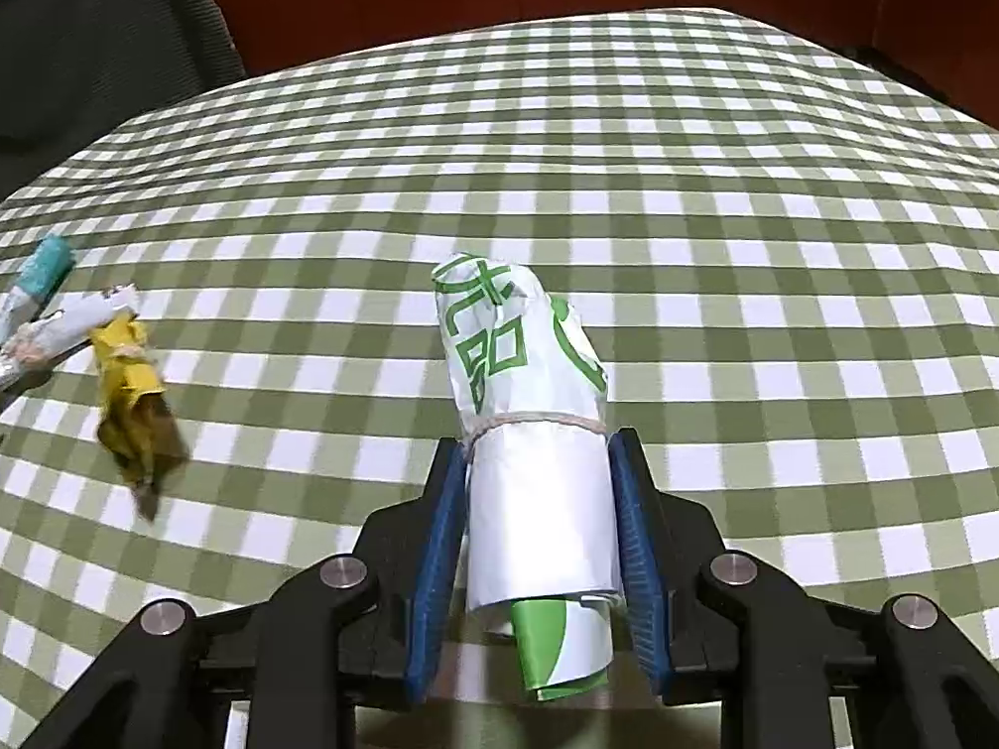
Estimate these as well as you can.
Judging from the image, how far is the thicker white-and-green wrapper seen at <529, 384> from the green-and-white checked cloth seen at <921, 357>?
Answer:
Straight line: 14.3 cm.
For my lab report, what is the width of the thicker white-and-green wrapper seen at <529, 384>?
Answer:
The thicker white-and-green wrapper seen at <529, 384>: about 2.4 cm.
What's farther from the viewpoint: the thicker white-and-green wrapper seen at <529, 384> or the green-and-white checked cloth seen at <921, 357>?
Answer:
The green-and-white checked cloth, I'd say.
